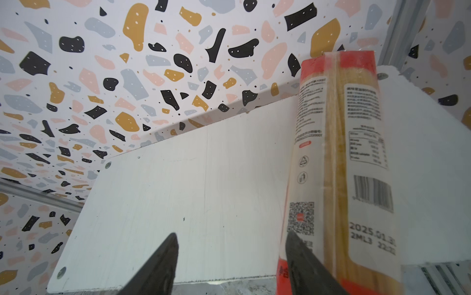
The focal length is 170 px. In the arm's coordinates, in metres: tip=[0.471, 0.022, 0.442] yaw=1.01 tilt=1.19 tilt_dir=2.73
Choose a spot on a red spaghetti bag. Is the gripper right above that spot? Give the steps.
Red spaghetti bag: pixel (336, 166)
Where the gripper would land: (262, 261)
Offset right in the image ~ 0.077 m
Offset up in the image ~ 0.056 m
Image right, in the arm's axes = (cos(yaw), sin(yaw)) = (cos(1.01), sin(1.01)) = (0.532, 0.847)
Image up, in the arm's axes = (-sin(yaw), cos(yaw)) = (-0.847, 0.532)
Move = offset right * image right + offset up * image up = 0.077 * (0.532, 0.847) + 0.056 * (-0.847, 0.532) = (-0.006, 0.095) m
New position = tip + move = (0.471, 0.022) + (-0.006, 0.095) = (0.465, 0.117) m
Distance to move = sqrt((-0.006)**2 + 0.095**2) = 0.095 m
Lined up (within 0.02 m)? 0.095 >= 0.02, so no
